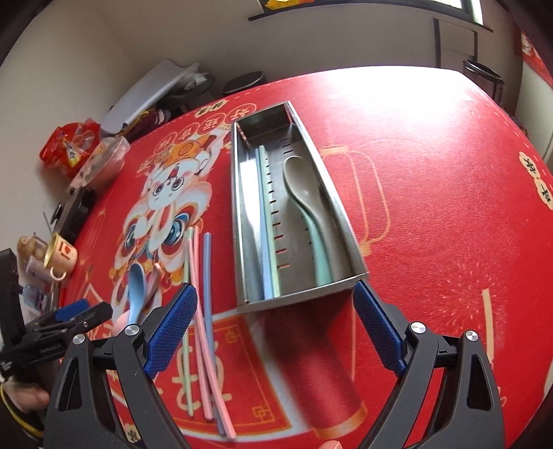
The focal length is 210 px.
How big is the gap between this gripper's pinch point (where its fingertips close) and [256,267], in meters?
0.064

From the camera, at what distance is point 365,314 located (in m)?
0.094

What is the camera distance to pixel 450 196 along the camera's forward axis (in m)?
0.169

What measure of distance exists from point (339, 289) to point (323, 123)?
25.7cm

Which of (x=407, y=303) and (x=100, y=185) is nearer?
(x=407, y=303)

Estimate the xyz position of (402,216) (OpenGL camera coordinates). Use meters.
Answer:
(0.127, 0.013, -0.181)

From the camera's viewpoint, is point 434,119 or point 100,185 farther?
point 100,185

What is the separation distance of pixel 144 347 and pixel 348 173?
241 millimetres

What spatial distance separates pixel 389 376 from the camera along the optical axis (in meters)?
0.118

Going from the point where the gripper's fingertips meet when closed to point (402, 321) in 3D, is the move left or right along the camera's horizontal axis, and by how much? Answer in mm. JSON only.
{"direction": "right", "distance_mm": 54}

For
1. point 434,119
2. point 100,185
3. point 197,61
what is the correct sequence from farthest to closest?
point 197,61 > point 100,185 > point 434,119

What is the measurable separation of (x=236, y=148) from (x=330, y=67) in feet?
3.533

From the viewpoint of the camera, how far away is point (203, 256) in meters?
0.236

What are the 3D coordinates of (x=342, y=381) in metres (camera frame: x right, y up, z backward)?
(0.055, -0.119, -0.130)

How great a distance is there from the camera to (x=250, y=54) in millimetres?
867

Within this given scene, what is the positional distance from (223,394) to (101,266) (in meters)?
0.336

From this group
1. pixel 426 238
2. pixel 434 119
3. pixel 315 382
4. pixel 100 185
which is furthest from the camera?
pixel 100 185

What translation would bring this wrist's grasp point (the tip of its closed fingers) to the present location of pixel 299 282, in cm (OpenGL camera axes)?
(2.3, -1.0, -5.6)

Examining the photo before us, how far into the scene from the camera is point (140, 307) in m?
0.210

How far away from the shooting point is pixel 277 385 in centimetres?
14.4

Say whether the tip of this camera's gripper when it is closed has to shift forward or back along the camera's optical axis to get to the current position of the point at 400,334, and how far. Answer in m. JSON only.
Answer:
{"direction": "back", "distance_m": 0.065}

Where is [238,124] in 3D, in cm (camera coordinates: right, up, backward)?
(-5.2, 16.3, -30.2)

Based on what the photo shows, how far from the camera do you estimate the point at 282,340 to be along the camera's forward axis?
16.4 centimetres

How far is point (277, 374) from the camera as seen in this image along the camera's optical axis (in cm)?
14.9

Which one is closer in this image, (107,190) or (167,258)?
(167,258)

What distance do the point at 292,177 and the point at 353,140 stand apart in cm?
11.4

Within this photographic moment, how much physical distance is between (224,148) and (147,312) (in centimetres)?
28.1
